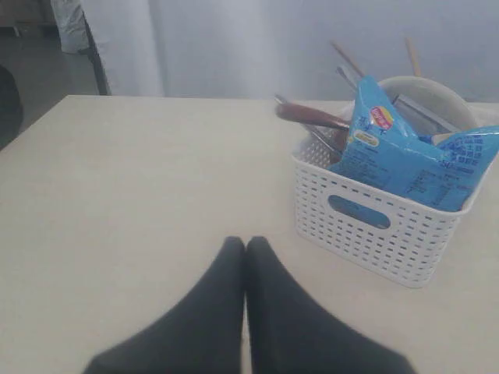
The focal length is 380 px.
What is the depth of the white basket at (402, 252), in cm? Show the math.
Physical span ~ 13.2 cm
Edges: (295, 193), (449, 238)
Span in pixels = sqrt((449 - 295)**2 + (238 - 193)**2) = 160 px
Depth = focal length * physical span / span in pixels = 380 * 13.2 / 160 = 31.4 cm
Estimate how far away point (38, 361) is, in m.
0.289
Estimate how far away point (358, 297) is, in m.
0.336
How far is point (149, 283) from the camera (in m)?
0.350
